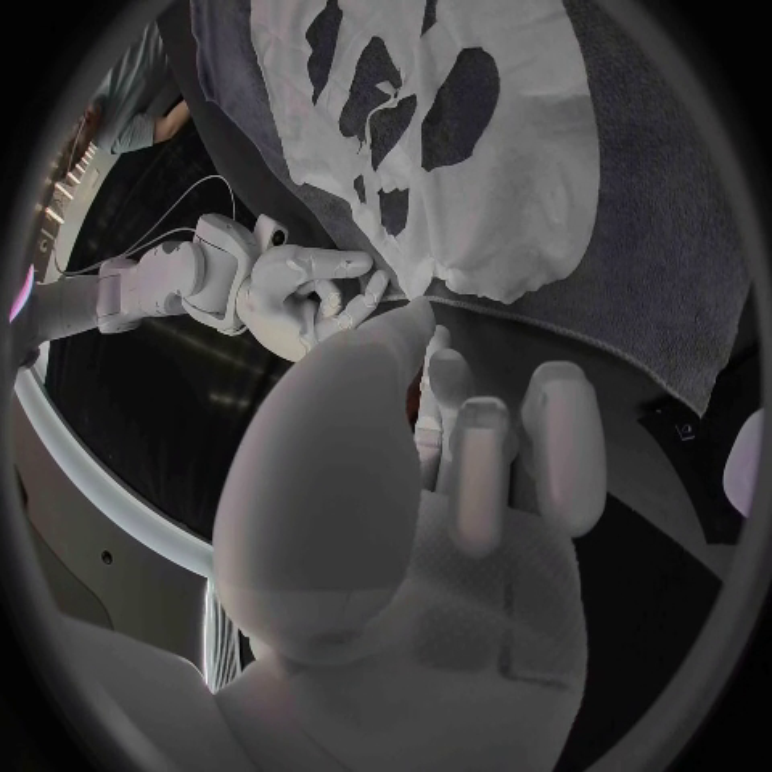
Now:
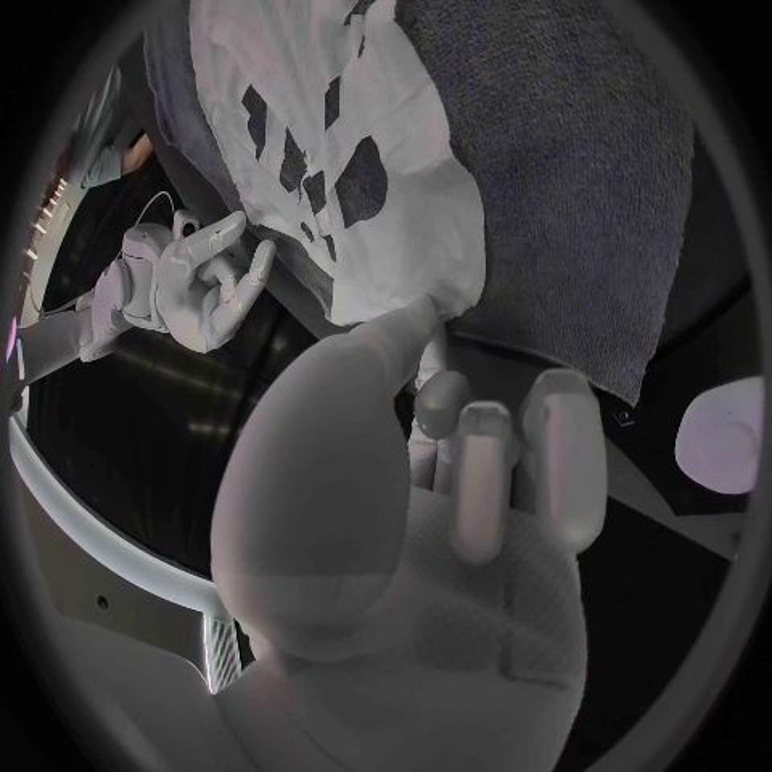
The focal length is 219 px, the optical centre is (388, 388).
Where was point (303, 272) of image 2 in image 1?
[345, 240]
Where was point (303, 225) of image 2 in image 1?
[357, 181]
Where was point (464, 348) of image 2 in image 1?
[523, 334]
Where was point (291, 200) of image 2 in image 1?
[350, 149]
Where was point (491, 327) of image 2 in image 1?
[569, 313]
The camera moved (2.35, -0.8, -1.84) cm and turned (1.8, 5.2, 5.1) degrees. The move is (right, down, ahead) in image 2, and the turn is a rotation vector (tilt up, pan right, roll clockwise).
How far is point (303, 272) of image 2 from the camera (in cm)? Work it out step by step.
Match in image 1: (345, 240)
Lens distortion: too large to triangulate
Depth by eye ≈ 22.7 cm
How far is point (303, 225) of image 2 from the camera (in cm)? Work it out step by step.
Match in image 1: (357, 181)
Lens distortion: too large to triangulate
Depth by eye ≈ 14.8 cm
